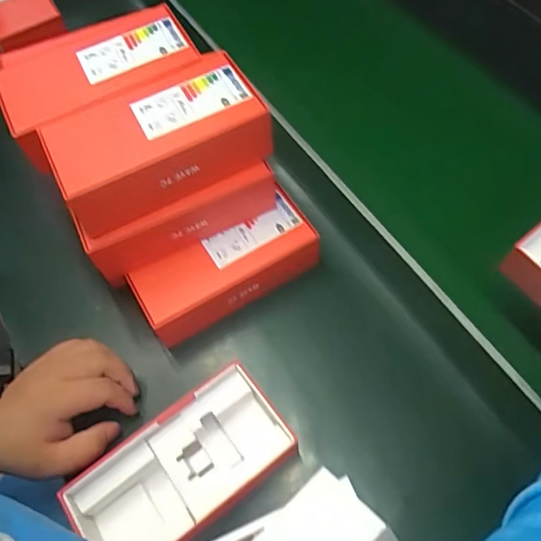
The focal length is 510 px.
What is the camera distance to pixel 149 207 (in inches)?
17.38

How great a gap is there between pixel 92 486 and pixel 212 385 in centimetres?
12.5

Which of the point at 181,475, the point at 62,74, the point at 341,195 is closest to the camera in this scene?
the point at 181,475

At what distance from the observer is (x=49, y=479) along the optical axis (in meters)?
0.44

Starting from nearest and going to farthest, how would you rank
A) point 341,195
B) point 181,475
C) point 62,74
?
1. point 181,475
2. point 62,74
3. point 341,195

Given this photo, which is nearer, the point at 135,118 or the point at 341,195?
the point at 135,118

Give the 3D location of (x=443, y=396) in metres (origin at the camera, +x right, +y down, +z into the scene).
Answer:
(0.171, 0.125, 0.515)

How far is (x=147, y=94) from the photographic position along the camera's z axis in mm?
449

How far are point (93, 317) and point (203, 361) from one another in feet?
0.42

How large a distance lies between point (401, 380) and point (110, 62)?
16.22 inches

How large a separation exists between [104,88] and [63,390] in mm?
266

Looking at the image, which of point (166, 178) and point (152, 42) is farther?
point (152, 42)

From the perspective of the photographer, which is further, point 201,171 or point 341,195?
point 341,195

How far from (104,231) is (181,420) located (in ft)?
0.57

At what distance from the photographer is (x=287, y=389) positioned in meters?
0.53

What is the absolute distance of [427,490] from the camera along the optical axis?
0.50m

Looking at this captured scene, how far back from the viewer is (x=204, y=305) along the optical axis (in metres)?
0.49

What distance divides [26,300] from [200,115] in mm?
292

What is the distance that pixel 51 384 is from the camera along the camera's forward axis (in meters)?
0.44

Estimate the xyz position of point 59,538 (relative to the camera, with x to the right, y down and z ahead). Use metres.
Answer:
(-0.134, 0.170, 0.326)

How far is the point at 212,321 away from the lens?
0.52 meters

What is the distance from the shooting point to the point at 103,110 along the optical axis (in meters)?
0.44

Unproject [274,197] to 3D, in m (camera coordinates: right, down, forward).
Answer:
(0.004, -0.071, 0.503)
